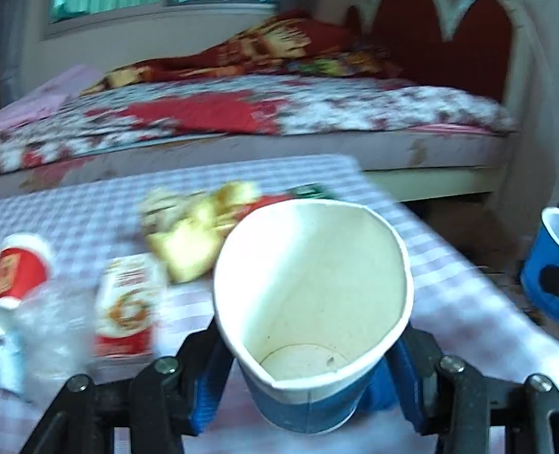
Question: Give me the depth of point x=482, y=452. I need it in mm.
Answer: approx. 40mm

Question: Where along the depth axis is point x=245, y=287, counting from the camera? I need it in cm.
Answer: approx. 10.4cm

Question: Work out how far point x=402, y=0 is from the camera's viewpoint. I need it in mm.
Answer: approx. 1148mm

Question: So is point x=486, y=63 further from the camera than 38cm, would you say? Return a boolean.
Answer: true

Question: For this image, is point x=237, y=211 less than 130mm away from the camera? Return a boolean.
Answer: false

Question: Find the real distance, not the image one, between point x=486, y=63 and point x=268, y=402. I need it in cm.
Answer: approx. 119.8cm

